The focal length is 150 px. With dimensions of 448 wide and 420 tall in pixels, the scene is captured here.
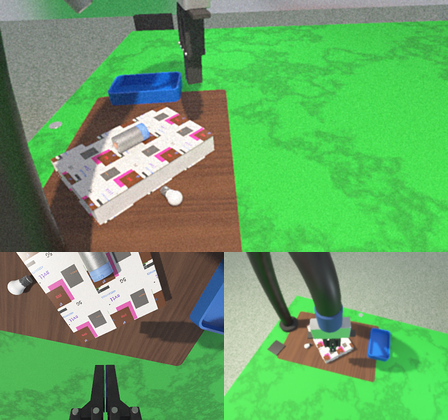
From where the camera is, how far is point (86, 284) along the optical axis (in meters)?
0.194

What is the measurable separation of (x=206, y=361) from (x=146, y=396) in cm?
15.0

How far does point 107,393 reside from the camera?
12.8 cm

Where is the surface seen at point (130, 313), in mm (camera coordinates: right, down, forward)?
(26, -32, 218)

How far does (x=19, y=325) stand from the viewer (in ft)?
0.813

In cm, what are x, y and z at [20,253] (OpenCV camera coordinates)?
(-10.4, -9.4, 17.2)

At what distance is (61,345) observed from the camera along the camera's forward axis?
276mm

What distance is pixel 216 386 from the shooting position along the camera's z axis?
36.3 cm

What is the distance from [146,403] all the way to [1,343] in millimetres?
336

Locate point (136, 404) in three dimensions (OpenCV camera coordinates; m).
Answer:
(0.058, 0.167, 0.375)

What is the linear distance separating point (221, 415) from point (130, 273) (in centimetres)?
46.9

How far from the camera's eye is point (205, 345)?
30.1cm

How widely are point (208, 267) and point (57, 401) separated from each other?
386 millimetres

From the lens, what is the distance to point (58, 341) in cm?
26.9

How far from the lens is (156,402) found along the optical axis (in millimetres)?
376

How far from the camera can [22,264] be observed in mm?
205

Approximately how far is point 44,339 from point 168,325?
221mm

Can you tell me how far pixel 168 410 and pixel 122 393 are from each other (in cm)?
14.2
